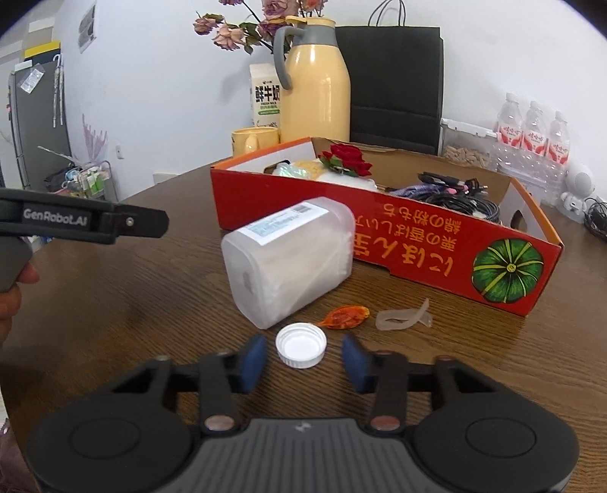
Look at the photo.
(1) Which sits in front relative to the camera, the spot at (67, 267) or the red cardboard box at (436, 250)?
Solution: the red cardboard box at (436, 250)
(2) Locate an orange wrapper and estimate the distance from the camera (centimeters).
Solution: (347, 316), 18.3 centimeters
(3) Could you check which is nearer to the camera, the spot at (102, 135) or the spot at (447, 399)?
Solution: the spot at (447, 399)
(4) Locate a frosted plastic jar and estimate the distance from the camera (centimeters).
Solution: (288, 261), 16.7 centimeters
